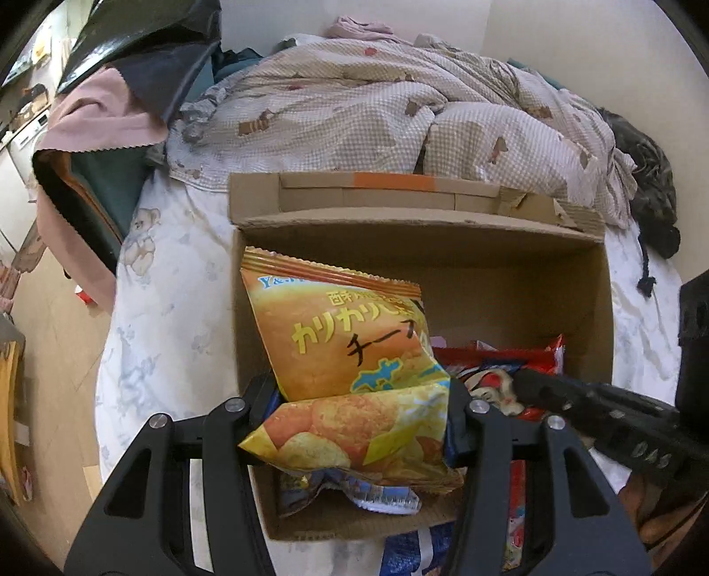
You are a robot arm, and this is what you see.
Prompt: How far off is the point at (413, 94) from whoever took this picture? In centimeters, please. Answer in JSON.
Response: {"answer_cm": 36.8}

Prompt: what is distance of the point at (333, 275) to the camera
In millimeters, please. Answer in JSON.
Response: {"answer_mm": 97}

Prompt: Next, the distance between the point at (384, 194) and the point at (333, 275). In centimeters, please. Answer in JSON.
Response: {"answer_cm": 22.9}

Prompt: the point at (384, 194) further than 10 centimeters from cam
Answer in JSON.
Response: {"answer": true}

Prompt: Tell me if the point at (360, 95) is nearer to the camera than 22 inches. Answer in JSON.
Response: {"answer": true}

